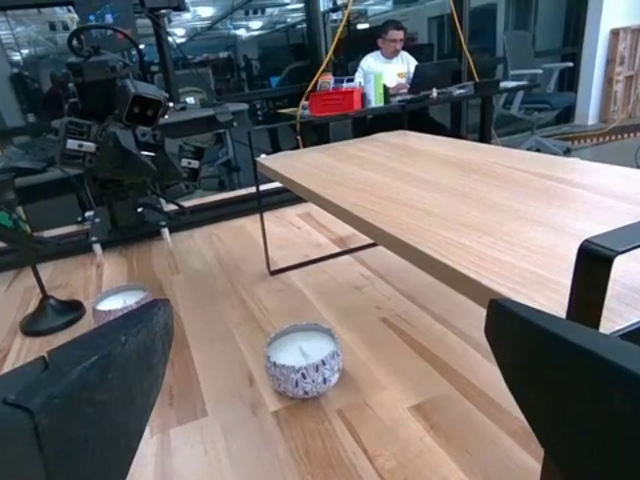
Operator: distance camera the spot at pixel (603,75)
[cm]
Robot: 458.2 cm
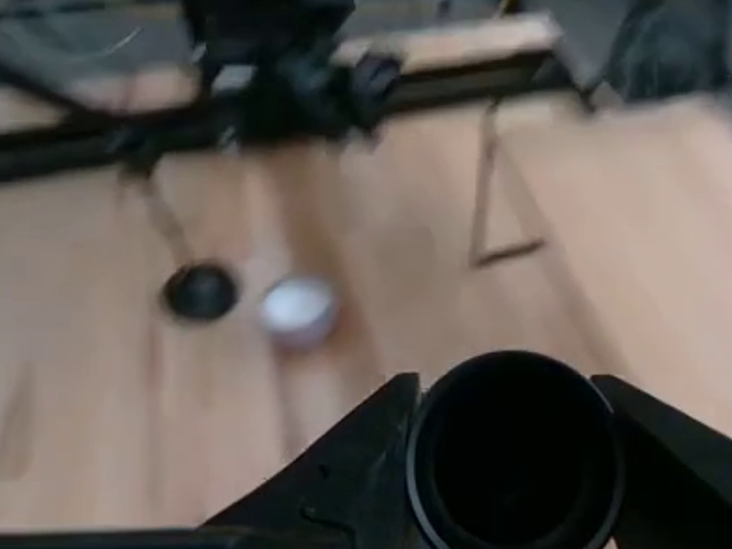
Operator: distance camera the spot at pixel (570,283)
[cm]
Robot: 37.1 cm
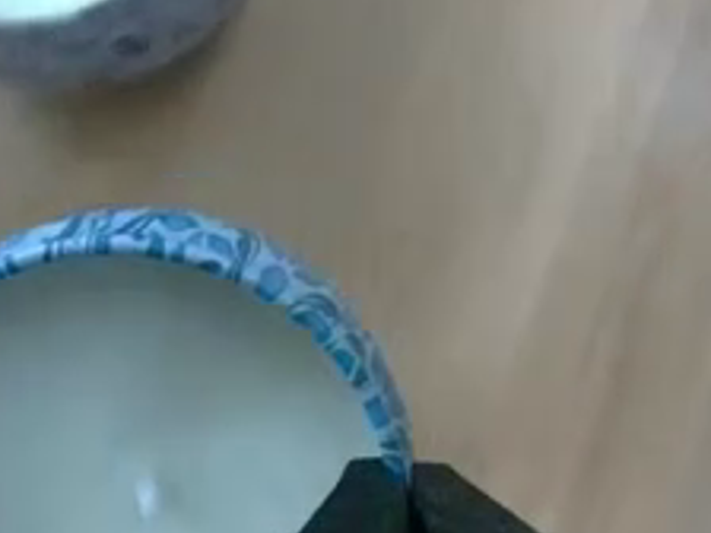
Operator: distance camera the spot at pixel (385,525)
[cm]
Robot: 8.7 cm
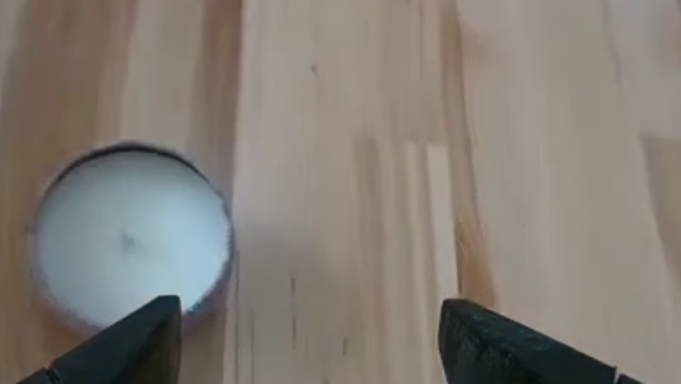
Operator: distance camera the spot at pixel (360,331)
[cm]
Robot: 20.8 cm
